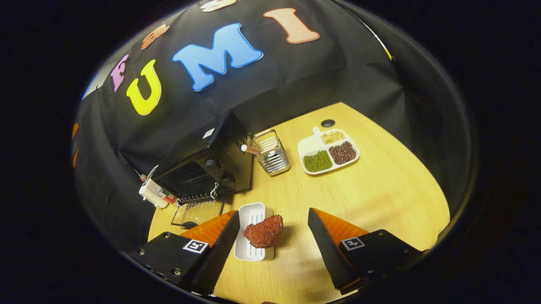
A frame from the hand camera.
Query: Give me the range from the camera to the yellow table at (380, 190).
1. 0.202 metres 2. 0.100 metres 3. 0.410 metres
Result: 1. 0.202 metres
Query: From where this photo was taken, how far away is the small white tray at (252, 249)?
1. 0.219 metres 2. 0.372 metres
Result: 1. 0.219 metres
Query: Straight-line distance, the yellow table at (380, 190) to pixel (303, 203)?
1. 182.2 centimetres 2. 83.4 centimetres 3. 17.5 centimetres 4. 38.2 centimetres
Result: 3. 17.5 centimetres
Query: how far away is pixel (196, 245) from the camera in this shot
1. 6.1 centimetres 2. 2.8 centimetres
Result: 1. 6.1 centimetres
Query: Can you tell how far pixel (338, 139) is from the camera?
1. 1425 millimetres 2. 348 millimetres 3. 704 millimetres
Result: 2. 348 millimetres
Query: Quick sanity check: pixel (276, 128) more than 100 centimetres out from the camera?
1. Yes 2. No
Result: 2. No
